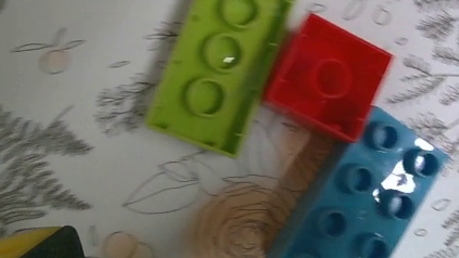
Question: Before grasping the red brick at (328, 77), should you move the gripper right? Answer yes or no.
Answer: Yes.

Question: find the forward offset of the blue brick at (360, 211) from the fingertips along the gripper's pointing direction
(Unit: centimeters) Just the number.
Answer: 3.5

Question: What's the approach-axis offset to the lime brick at (222, 52) from the fingertips? (Unit: centimeters) Just the number.
Answer: 6.5

Question: Along the approach direction, how far is the red brick at (328, 77) past the fingertips? (Unit: centimeters) Just the number.
Answer: 5.6

Question: Is my end effector aligned on the blue brick at (360, 211) inside 1.6 cm? Answer yes or no.
Answer: No.

Question: Need the left-right offset of the lime brick at (222, 52) wrt the fingertips. (Unit: centimeters) Just the number. Positive means right.
Answer: -2.1

Question: My hand camera: how far up or down to the red brick at (328, 77) from my aim? (Unit: centimeters) Just the number. Positive means down.
Answer: -1.6

